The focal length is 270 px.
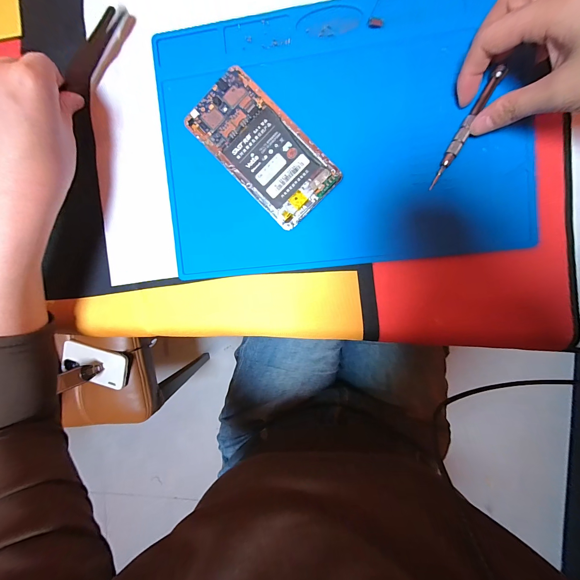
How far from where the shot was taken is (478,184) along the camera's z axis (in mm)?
244

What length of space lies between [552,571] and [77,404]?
0.78 m

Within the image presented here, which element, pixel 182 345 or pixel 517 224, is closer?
pixel 517 224

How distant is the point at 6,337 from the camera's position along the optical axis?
21.3cm

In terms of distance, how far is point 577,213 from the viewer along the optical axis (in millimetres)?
243

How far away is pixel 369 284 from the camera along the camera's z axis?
0.26m

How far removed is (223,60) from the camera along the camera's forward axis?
0.823 ft

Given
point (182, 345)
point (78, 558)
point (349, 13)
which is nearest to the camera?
point (78, 558)

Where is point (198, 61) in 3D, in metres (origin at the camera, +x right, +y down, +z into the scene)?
(-0.086, -0.213, 0.253)

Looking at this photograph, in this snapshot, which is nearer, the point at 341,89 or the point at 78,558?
the point at 78,558

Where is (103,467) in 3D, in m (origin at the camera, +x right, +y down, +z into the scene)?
(-0.778, 0.738, 1.115)

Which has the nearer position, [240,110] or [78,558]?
[78,558]

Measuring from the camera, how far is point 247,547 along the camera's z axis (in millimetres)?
171

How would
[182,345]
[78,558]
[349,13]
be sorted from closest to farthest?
[78,558]
[349,13]
[182,345]

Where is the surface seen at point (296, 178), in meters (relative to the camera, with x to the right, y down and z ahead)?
(0.005, -0.101, 0.249)

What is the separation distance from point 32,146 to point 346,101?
0.25 m

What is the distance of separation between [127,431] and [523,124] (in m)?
1.44

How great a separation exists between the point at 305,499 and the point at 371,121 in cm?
31.8

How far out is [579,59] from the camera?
16.7 cm

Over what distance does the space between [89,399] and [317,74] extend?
2.461 ft

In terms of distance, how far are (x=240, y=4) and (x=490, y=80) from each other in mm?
228

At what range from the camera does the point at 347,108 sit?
254mm

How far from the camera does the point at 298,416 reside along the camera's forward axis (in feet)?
1.33
